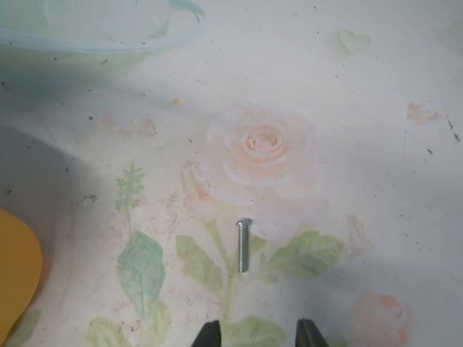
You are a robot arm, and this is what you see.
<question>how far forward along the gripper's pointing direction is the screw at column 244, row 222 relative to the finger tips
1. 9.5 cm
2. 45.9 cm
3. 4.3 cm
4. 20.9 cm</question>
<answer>1</answer>
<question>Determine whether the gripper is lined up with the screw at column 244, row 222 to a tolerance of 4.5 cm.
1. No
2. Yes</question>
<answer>2</answer>
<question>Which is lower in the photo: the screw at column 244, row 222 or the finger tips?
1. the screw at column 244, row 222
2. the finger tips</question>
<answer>2</answer>
